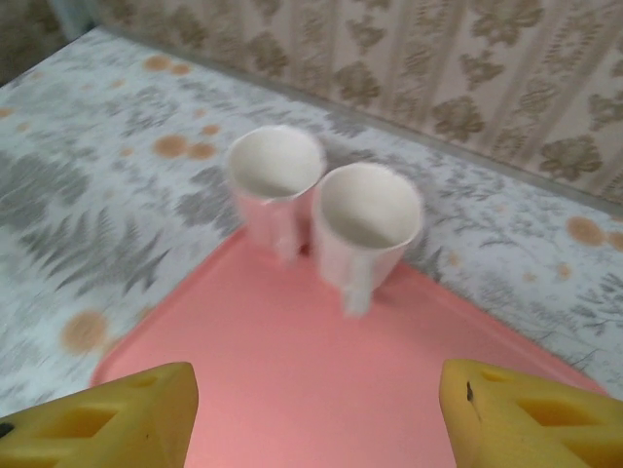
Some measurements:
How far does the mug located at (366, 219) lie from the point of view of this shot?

I'd say 32.7 cm.

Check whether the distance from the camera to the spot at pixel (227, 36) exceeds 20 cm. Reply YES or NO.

YES.

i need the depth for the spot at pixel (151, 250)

Maybe 39.1 cm.

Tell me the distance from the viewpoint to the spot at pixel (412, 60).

Close to 46.0 cm.

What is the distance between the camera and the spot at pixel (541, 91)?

Estimated at 41.7 cm.

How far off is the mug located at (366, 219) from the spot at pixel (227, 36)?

I get 40.3 cm.

